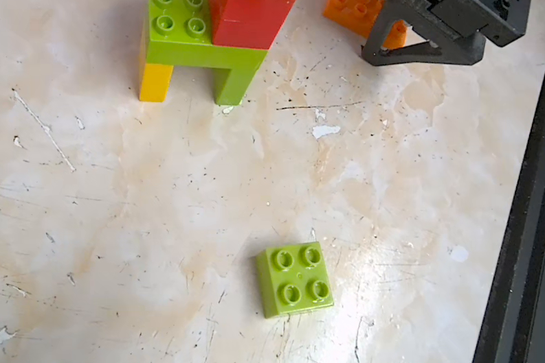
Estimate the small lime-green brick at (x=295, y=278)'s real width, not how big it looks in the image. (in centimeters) 3.6
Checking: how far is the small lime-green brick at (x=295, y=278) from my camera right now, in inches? 9.3
